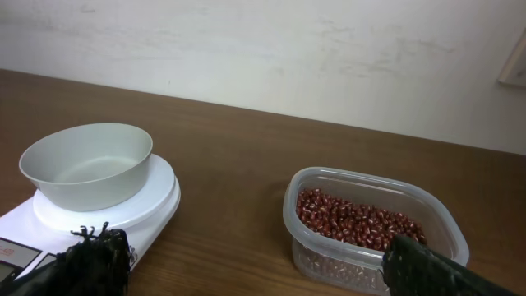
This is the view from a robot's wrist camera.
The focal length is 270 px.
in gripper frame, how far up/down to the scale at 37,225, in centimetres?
The gripper should go 11 cm down.
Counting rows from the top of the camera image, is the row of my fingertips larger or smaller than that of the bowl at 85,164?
The row number is larger for the fingertips.
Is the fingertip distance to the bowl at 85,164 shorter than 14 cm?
no
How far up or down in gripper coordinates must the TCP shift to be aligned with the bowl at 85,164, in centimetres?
Shift 8 cm down.
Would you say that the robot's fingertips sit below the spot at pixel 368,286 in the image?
No.
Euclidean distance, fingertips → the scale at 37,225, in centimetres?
That's about 28 cm.
